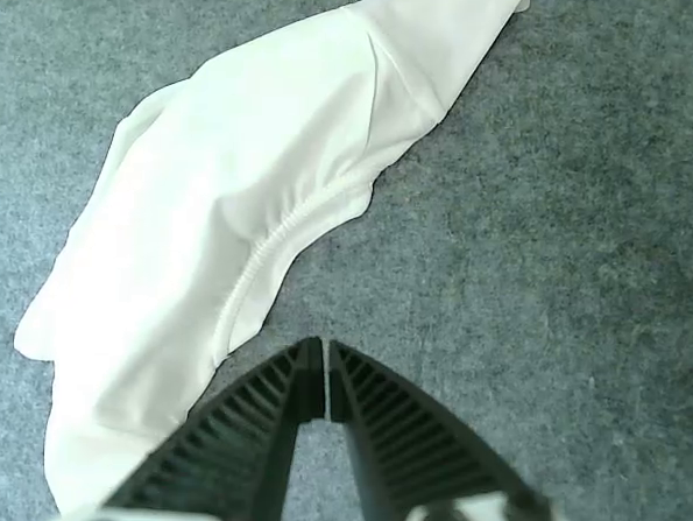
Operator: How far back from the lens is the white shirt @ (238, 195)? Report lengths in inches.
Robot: 10.6 in
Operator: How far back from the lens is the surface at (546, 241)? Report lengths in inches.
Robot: 11.2 in
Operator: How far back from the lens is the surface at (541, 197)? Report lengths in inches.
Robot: 11.3 in
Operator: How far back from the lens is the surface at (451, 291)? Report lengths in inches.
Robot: 11.5 in
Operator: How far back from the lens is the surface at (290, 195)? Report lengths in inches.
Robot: 11.6 in
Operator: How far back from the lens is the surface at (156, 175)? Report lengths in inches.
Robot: 10.7 in
